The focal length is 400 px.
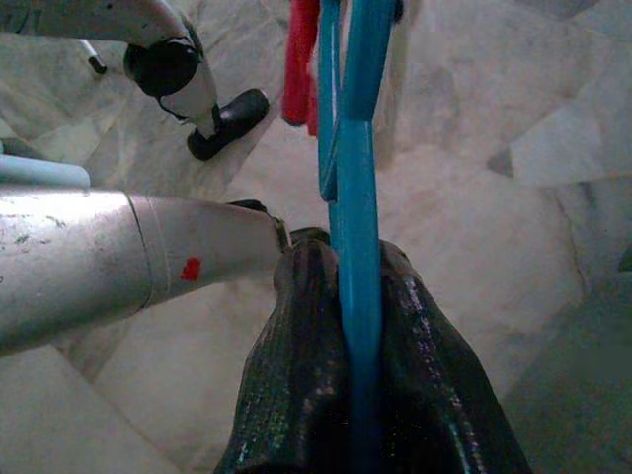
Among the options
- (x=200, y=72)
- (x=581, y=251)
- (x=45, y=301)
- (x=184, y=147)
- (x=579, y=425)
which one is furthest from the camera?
(x=184, y=147)

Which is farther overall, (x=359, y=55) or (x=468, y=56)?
(x=468, y=56)

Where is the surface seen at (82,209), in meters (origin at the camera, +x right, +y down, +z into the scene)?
(-0.127, -0.013, 0.218)

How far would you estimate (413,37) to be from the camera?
723 millimetres

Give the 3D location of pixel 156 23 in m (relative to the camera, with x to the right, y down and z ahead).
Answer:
(-0.155, -0.208, 0.390)

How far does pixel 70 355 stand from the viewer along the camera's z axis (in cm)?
81.2

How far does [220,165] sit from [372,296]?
0.741 meters

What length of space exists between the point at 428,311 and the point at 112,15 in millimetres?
401

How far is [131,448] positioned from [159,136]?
24.17 inches

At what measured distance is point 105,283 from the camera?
0.709 feet

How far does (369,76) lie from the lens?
2.89 inches

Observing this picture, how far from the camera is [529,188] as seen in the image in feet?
2.223

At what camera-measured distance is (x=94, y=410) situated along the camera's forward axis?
2.604 feet

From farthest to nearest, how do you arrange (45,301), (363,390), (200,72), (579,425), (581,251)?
(581,251)
(200,72)
(579,425)
(45,301)
(363,390)

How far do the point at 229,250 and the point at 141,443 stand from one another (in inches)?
25.76

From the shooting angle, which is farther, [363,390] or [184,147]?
[184,147]

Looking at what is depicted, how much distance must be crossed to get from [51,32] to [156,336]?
584 mm

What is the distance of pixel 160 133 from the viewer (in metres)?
0.796

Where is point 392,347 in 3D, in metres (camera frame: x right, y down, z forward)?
(0.012, 0.018, 0.063)

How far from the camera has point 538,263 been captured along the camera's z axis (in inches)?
26.14

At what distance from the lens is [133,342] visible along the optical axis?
0.782 meters

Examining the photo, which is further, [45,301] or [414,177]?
[414,177]

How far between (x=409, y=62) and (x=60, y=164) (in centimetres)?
69.3
